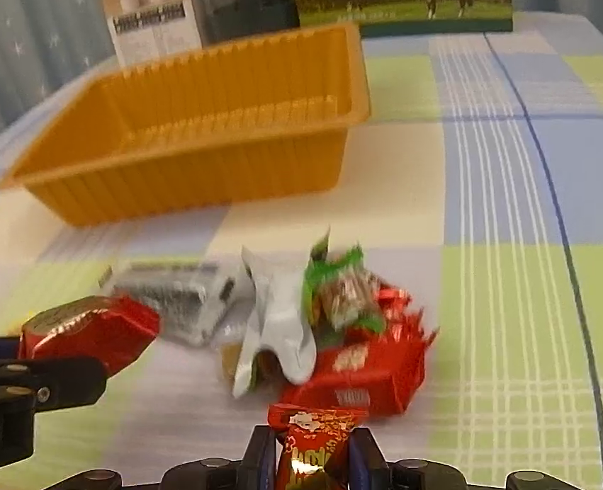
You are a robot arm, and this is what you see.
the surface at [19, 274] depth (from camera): 14.1 inches
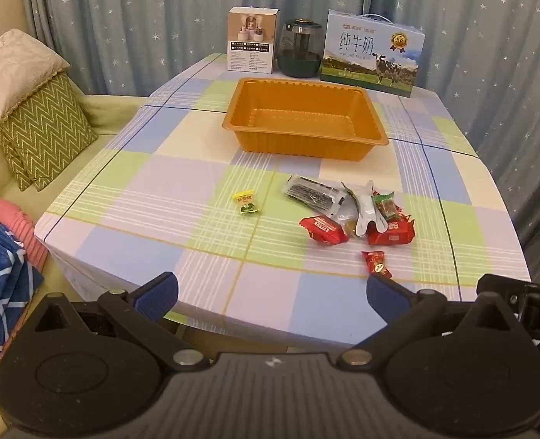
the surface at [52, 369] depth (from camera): 1.8 inches
